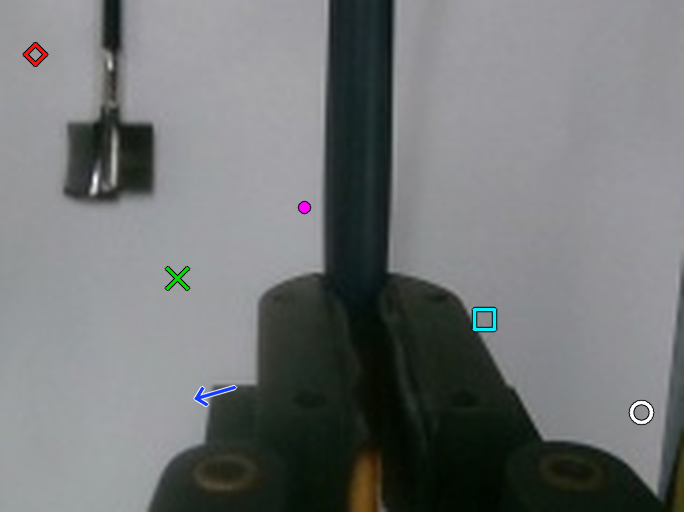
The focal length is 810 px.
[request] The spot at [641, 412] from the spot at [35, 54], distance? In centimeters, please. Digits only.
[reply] 21.0
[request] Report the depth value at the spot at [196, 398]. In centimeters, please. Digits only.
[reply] 21.5
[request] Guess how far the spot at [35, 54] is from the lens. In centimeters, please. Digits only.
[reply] 24.4
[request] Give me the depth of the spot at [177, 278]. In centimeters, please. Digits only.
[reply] 22.7
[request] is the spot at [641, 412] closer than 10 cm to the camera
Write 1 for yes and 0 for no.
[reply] 0
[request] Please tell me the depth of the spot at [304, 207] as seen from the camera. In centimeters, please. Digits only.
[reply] 24.4
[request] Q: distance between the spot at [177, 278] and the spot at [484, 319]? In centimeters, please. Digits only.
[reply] 9.0
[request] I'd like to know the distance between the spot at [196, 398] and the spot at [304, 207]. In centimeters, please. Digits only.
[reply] 6.6
